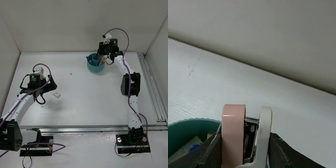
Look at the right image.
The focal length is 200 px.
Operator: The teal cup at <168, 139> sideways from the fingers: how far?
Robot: 8 centimetres to the left
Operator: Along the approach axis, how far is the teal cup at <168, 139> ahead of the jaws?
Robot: 4 centimetres
